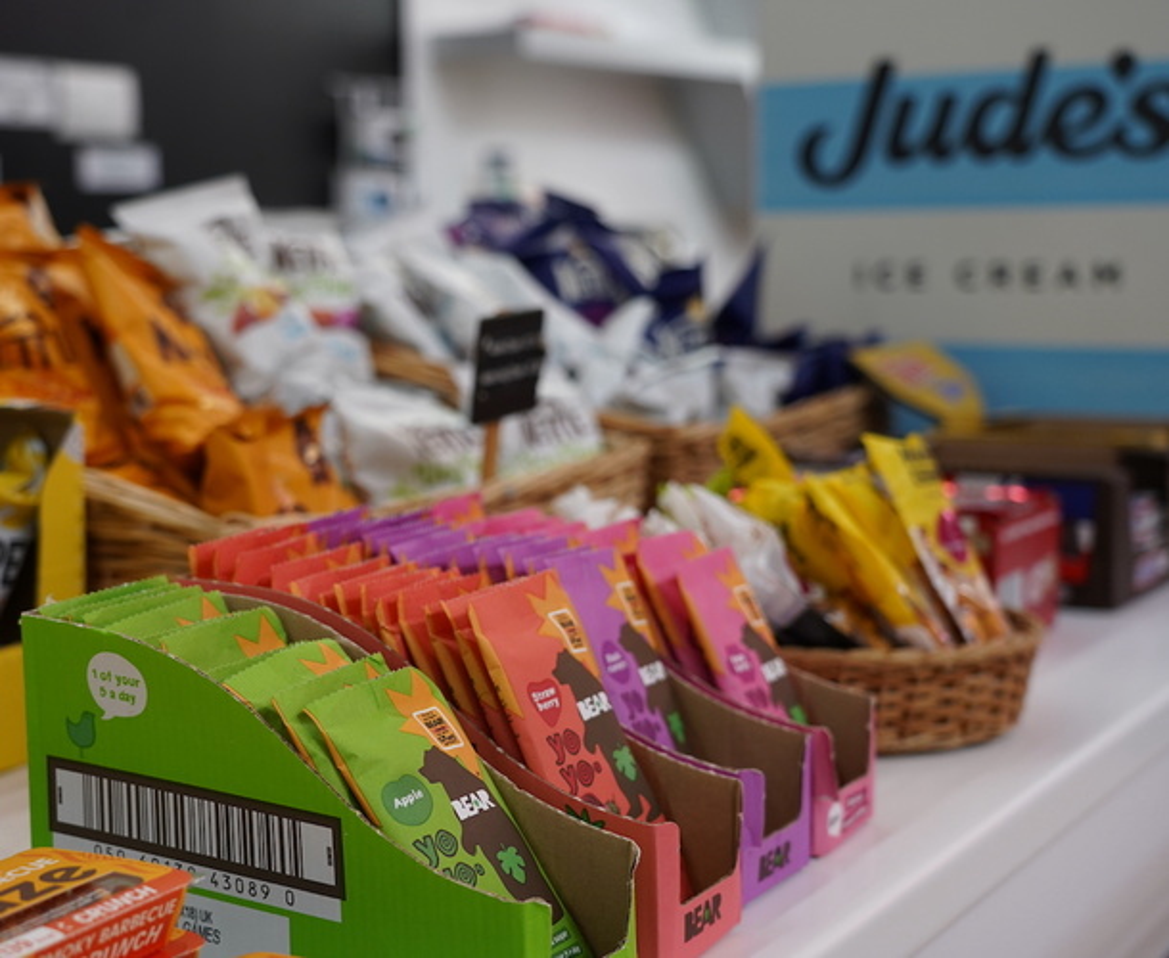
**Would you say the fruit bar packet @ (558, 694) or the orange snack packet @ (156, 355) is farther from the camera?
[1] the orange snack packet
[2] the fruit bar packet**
[1] the orange snack packet

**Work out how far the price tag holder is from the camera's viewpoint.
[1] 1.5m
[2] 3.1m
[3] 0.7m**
[1] 1.5m

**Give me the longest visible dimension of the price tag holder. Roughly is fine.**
0.1m

